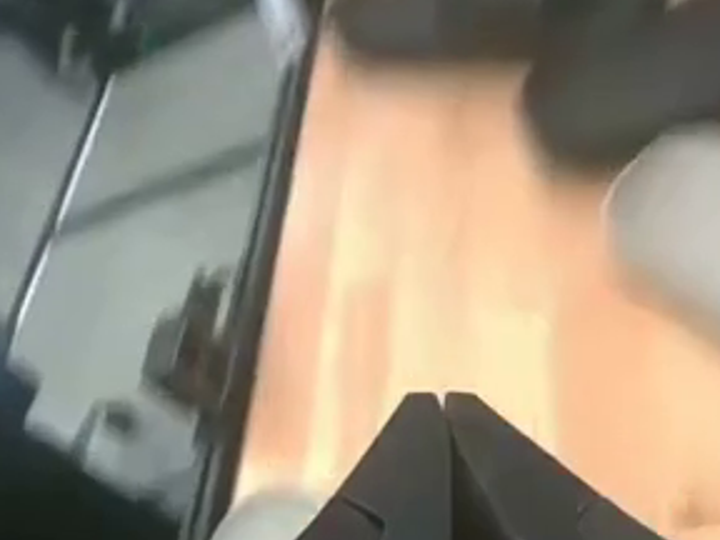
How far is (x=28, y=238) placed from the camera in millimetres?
2693

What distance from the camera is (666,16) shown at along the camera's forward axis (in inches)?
17.55

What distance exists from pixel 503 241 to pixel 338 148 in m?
0.180

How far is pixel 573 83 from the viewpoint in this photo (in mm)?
453

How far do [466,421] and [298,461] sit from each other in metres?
0.363

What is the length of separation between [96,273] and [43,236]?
424mm

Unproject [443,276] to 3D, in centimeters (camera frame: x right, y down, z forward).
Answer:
(4.8, 0.4, 46.4)

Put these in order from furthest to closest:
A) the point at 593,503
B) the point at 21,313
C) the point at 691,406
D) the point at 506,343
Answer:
the point at 21,313
the point at 506,343
the point at 691,406
the point at 593,503

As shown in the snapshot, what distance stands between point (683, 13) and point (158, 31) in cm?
55.6

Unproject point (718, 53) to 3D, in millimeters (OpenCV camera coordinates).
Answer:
(181, -109, 406)

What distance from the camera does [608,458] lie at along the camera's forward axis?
1.153ft

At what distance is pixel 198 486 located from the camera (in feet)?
1.530

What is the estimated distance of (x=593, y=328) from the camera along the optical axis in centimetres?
39.3

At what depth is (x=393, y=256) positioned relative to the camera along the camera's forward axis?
49.5 centimetres

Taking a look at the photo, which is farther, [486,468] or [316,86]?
[316,86]

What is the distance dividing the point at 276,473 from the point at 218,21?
1.671 ft

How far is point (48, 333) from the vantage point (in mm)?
2299

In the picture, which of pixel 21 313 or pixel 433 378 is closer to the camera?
pixel 433 378

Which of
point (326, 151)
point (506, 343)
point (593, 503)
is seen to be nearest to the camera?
point (593, 503)

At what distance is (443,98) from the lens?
0.557m

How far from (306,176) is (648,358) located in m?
0.302

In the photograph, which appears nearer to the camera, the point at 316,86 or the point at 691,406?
the point at 691,406

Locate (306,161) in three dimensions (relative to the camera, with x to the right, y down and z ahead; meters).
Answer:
(-0.039, -0.080, 0.605)
